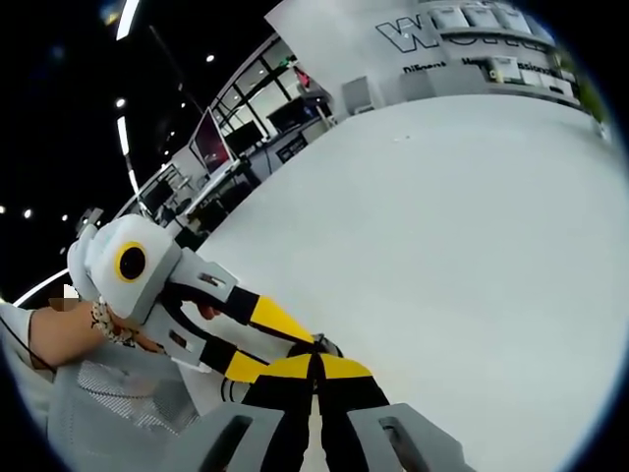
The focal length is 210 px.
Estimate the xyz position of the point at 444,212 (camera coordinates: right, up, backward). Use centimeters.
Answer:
(13.5, 4.2, -18.7)

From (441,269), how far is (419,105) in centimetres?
79.5

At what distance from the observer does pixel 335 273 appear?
20.7 centimetres

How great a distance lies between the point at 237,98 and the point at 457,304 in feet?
15.69

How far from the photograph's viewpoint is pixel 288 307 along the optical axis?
0.21m

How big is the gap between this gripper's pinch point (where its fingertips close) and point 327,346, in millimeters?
9

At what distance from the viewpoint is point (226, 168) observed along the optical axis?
2.027 ft

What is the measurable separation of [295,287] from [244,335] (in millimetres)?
79

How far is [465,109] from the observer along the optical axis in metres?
0.38

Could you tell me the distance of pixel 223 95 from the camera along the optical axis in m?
3.09

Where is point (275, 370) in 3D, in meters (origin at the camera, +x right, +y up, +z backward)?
(-0.018, -0.051, -0.080)

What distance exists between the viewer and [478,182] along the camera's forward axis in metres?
0.19

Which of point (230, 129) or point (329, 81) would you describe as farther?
point (230, 129)

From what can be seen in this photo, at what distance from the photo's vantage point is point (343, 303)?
177 millimetres

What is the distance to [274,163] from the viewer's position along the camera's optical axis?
1983 millimetres

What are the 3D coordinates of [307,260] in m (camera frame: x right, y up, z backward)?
(-0.011, -0.008, -0.247)

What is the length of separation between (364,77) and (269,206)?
7.029 ft

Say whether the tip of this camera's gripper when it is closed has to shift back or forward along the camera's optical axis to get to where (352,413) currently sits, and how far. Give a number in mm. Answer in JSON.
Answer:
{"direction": "back", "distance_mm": 76}

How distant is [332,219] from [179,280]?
0.670 feet

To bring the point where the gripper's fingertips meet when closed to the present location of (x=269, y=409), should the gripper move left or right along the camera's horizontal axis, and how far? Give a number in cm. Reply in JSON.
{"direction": "left", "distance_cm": 1.9}

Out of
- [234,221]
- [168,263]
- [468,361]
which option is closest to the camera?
[468,361]

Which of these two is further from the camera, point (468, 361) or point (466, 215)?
point (466, 215)

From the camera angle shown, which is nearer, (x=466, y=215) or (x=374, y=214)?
(x=466, y=215)

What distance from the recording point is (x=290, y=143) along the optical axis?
2.02 meters

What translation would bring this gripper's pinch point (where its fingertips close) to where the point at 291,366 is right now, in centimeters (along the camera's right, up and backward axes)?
(-1.5, 1.1, 4.2)

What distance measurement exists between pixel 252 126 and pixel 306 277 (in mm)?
2950

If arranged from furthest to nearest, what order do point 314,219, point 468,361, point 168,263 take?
point 314,219
point 168,263
point 468,361
